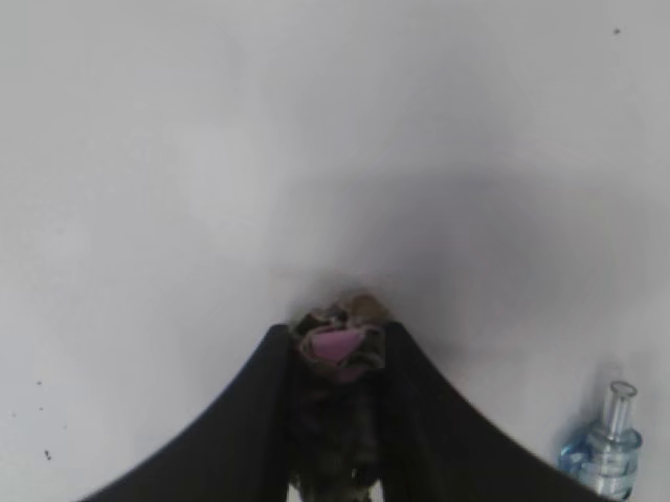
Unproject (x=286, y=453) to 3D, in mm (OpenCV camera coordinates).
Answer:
(-10, 43, 99)

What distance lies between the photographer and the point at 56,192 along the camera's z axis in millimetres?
119

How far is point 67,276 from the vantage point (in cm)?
12.3

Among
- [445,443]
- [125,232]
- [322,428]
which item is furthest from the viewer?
[125,232]

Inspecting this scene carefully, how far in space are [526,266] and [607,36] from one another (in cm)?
4.9

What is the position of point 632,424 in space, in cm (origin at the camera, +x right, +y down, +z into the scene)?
(6.9, 4.5, 12.1)

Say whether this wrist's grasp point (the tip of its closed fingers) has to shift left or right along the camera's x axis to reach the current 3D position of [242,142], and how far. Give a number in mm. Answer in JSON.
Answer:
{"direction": "left", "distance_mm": 20}

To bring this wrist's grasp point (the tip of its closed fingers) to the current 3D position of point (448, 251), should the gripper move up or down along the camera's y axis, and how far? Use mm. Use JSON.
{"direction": "up", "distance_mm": 21}

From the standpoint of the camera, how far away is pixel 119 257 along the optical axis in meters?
0.12

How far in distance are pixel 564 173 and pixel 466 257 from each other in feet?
0.09

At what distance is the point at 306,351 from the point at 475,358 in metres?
0.04

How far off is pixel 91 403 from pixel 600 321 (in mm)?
125

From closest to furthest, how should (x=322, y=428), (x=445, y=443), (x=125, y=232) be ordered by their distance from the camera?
(x=445, y=443) → (x=322, y=428) → (x=125, y=232)

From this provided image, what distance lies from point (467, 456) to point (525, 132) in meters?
0.07

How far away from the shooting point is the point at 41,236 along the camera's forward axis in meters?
0.12

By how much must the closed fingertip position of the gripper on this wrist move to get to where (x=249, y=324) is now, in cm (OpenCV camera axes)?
(-2.0, -0.3, 0.2)

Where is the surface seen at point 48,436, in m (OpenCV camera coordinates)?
(-0.075, 0.053, 0.135)

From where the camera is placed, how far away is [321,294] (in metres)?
0.12

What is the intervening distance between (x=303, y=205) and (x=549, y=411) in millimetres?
76

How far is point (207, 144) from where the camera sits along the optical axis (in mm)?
113

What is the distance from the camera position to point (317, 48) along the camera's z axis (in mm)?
107

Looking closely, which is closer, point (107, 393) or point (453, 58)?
point (453, 58)

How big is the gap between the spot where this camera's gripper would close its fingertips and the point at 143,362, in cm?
4.7

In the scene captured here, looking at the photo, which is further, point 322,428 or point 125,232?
point 125,232

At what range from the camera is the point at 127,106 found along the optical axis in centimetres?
11.3

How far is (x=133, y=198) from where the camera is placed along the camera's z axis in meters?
0.12
